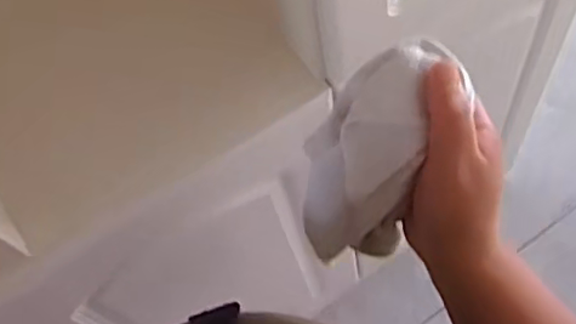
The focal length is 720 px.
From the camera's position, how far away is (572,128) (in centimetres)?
150.8

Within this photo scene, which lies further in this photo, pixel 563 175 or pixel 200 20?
pixel 563 175

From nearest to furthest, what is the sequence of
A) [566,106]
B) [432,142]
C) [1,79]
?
[432,142] < [1,79] < [566,106]

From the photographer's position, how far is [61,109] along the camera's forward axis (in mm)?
857

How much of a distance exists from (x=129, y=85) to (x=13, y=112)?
12.3 centimetres

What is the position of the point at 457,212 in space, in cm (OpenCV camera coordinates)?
(9.7, 3.0, 40.8)

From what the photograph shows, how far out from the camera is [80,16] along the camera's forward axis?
0.840m

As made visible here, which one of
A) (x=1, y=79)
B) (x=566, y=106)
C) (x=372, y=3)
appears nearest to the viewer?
(x=372, y=3)

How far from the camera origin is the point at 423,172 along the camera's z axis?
41.3 cm

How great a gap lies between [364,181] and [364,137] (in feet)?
0.088

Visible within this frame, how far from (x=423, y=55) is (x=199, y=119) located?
0.484 meters

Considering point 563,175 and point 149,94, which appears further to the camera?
point 563,175

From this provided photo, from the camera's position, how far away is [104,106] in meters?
0.861

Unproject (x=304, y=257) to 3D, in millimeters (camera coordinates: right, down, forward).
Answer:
(29, 157, 1198)

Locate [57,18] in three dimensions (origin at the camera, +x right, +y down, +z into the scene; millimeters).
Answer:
(-249, -158, 838)

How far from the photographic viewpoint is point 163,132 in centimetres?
86.5

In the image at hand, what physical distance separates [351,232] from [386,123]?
8.7 centimetres

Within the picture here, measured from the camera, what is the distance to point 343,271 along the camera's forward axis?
1290 mm

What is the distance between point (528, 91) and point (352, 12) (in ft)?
1.808

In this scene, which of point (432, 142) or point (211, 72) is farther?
point (211, 72)

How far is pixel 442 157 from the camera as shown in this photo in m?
0.401

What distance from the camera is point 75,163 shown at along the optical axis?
865mm

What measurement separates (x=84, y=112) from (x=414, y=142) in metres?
0.542
